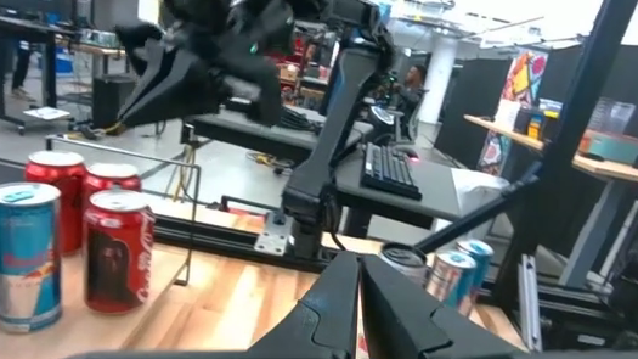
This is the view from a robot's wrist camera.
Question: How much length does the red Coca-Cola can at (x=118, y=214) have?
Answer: 12.8 cm

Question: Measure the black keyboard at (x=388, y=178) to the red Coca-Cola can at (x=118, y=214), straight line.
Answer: 71.6 cm

